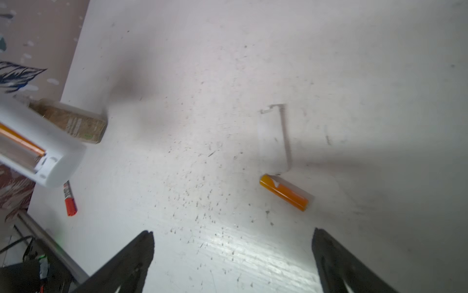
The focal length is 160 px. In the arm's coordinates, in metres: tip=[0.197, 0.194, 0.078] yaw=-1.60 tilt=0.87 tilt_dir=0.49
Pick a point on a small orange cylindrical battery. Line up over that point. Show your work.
Small orange cylindrical battery: at (298, 200)
Spot straight below the gripper: (268, 219)
Error right in the picture ≈ 0.028 m
Error up in the picture ≈ 0.016 m
Picture right, in the arm's axes = (cos(yaw), sin(yaw)) = (cos(-1.60), sin(-1.60)) = (-0.029, -1.000)
Picture up, in the arm's axes = (-sin(yaw), cos(yaw)) = (1.000, -0.029)
Move = error right × picture right + error up × picture up = 0.028 × (-0.029, -1.000) + 0.016 × (1.000, -0.029) = (0.015, -0.028) m
New position = tip + move = (0.197, 0.194) + (0.015, -0.028) = (0.212, 0.166) m
Distance to move = √(0.015² + (-0.028)²) = 0.032 m
Lined up before moving (within 0.02 m)? 0.032 ≥ 0.02, so no
